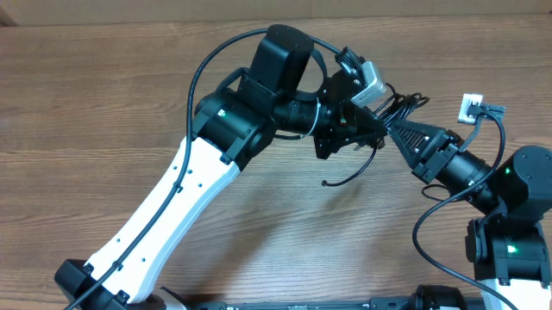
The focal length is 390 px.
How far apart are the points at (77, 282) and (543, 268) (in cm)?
51.9
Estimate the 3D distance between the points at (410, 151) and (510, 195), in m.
0.147
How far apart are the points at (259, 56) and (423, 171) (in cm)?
27.1
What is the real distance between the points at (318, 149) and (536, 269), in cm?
29.5
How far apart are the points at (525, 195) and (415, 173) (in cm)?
13.3
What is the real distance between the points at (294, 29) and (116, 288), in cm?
34.2
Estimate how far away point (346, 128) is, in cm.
48.5
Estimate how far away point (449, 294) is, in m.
0.689
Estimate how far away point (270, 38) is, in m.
0.429
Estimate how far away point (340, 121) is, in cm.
48.9
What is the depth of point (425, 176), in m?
0.527
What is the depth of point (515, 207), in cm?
45.9
